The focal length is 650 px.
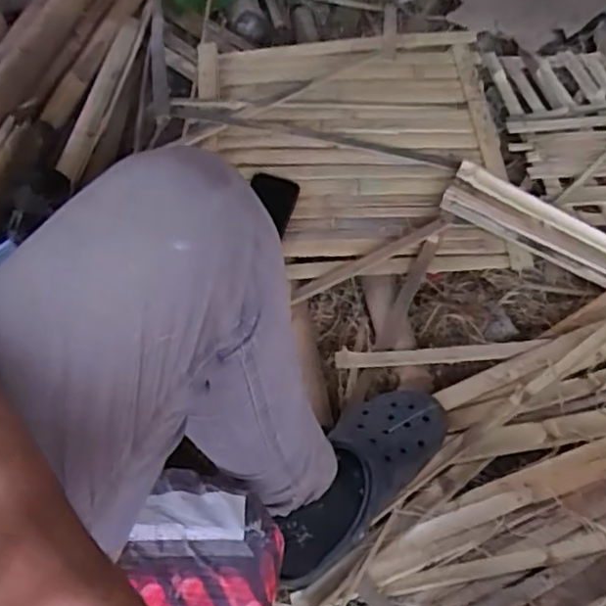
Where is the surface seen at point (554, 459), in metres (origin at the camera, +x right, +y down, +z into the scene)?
(0.311, 0.194, 0.790)

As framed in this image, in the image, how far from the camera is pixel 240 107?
1.080 m

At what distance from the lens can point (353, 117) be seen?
108.5 centimetres

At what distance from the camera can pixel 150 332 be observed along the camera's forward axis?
0.367 m

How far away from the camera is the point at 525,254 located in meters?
0.976

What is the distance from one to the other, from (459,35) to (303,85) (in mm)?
345

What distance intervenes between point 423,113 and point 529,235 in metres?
0.290

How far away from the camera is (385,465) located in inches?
28.72

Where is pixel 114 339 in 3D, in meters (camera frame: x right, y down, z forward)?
(-0.105, 0.020, 0.361)

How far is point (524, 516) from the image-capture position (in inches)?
29.66

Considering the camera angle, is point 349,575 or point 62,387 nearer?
point 62,387

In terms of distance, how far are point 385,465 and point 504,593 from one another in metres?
0.188

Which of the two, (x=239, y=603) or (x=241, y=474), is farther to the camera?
(x=241, y=474)

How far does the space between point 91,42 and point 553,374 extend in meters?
1.006

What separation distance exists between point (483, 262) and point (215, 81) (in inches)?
21.21

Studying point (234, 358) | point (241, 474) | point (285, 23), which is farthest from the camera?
point (285, 23)

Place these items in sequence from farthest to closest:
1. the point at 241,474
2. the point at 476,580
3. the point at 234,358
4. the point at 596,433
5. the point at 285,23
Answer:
the point at 285,23 → the point at 596,433 → the point at 476,580 → the point at 241,474 → the point at 234,358

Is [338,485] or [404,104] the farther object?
[404,104]

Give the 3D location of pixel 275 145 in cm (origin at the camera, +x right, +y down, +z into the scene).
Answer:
(-4.5, -25.6, 105.8)

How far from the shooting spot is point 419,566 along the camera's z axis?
73.9 centimetres

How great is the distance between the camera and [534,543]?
28.73 inches

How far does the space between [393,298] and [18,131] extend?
0.624 m

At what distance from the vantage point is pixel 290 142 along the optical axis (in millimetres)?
1049
